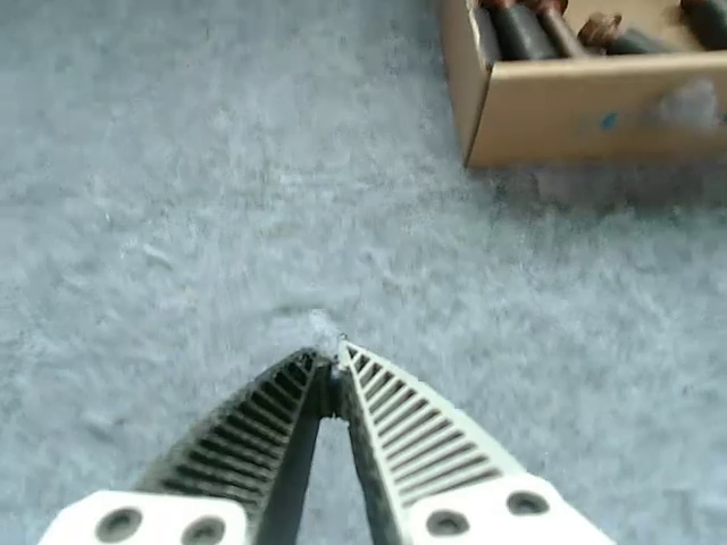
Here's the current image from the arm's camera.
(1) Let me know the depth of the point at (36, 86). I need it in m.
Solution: 0.231 meters
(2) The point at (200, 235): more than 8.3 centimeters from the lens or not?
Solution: Yes
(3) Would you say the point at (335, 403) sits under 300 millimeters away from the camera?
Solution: Yes
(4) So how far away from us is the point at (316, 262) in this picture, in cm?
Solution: 18.6 centimeters
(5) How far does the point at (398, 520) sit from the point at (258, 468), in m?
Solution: 0.026 meters
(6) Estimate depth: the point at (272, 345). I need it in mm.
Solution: 173 millimeters
